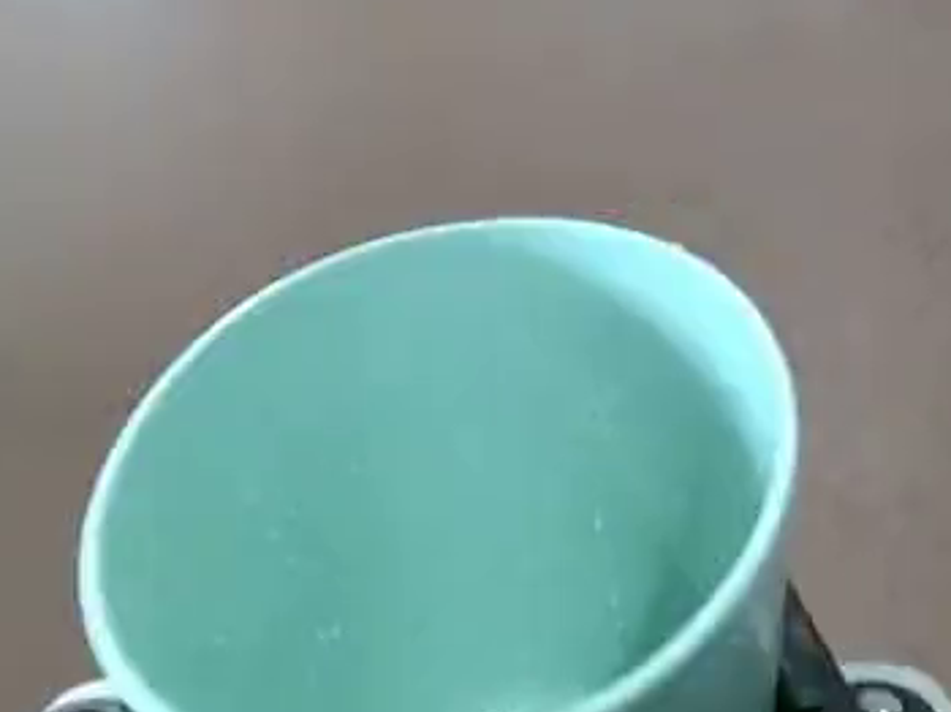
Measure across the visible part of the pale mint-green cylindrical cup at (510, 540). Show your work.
True size ~ 6.8 cm
Opposite edges: (82, 540), (781, 540)
Apparent size = 781 - 82 = 699 px
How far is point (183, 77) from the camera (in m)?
0.415
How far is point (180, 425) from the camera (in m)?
0.121
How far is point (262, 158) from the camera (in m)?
0.371
